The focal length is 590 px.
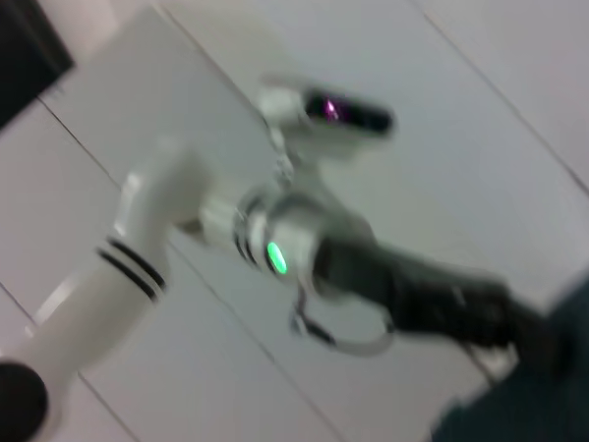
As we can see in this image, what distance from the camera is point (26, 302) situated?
1387 mm

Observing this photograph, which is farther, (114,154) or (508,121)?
(114,154)

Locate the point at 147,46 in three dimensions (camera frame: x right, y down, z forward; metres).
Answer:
(-0.344, -0.407, 1.408)

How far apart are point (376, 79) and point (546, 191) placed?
0.947 ft

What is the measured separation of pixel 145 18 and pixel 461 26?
0.97 metres

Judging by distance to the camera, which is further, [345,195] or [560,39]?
[345,195]

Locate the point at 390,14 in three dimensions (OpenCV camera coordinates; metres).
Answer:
(0.117, -0.250, 0.724)

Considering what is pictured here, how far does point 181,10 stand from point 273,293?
0.67 metres

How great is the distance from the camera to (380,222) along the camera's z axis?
122.6cm

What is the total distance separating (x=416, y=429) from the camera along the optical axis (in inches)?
54.07

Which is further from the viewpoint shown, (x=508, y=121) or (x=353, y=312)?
(x=353, y=312)

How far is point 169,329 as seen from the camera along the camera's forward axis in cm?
138.0

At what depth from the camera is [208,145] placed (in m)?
1.40

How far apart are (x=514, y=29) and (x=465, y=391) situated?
1.00 meters

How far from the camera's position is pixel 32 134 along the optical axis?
1.40 meters

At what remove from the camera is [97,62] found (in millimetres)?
1408

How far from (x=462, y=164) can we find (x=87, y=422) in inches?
41.17

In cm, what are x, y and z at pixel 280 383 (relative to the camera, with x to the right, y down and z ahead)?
(-3.2, 37.6, 137.6)

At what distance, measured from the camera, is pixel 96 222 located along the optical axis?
1.39 metres

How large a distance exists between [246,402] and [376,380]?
30.3 cm

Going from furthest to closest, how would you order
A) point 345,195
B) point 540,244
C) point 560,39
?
point 345,195
point 540,244
point 560,39

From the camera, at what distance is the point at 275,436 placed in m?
1.37

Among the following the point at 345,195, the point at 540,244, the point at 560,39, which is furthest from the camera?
the point at 345,195
